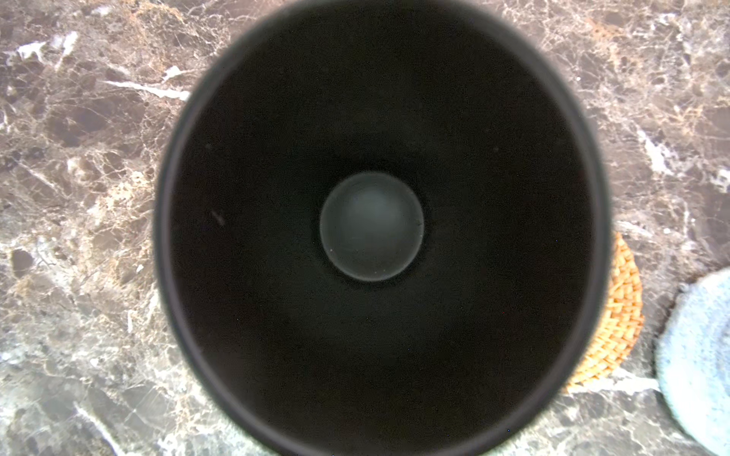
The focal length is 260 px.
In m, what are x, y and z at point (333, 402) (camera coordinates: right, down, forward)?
(-0.005, 0.040, 0.063)

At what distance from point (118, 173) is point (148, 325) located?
95 millimetres

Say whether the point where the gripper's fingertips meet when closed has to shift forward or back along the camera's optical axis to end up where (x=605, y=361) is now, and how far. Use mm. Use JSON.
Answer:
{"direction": "forward", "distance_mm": 50}

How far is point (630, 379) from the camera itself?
14.7 cm

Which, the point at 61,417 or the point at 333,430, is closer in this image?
the point at 333,430

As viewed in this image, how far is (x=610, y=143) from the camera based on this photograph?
156 mm

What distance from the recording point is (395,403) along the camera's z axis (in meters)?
0.063

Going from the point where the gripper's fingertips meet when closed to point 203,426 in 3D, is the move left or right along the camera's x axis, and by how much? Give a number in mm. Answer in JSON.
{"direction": "left", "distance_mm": 92}

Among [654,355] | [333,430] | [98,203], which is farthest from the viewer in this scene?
[98,203]

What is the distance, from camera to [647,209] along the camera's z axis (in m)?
0.153

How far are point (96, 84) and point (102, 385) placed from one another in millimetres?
186

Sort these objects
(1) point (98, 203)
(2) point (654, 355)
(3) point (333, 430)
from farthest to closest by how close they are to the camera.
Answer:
(1) point (98, 203), (2) point (654, 355), (3) point (333, 430)

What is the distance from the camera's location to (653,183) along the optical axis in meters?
0.153

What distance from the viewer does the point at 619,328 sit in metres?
0.144

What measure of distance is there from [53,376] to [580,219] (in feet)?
0.909

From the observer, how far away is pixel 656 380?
147mm

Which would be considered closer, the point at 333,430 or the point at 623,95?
the point at 333,430

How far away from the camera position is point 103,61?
17.4cm

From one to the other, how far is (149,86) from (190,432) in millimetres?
210

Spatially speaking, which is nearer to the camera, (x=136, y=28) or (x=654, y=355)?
(x=654, y=355)

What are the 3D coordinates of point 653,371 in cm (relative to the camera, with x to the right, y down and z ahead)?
(17.2, 7.7, 14.7)

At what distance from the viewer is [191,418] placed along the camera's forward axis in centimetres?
15.7

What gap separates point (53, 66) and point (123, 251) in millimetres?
132

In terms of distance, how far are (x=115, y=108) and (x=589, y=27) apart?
31.2cm

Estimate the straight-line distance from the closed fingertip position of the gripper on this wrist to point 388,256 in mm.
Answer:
63

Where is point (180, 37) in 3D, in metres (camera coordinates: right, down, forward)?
(-0.119, -0.121, 0.173)

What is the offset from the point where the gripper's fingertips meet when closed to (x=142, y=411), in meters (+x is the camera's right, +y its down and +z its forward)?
(-0.132, 0.056, 0.065)
